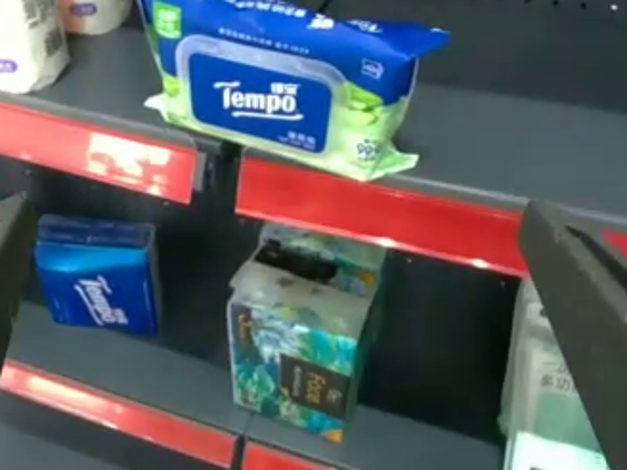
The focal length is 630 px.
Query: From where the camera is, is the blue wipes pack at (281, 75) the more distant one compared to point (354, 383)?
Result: no
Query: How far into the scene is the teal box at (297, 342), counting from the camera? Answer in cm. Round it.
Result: 62 cm
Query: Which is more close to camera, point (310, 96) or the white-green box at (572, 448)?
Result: point (310, 96)
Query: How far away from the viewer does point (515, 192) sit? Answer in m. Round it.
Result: 0.42 m
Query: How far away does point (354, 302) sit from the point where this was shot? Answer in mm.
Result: 616 mm
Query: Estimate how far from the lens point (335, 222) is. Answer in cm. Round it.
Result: 44 cm
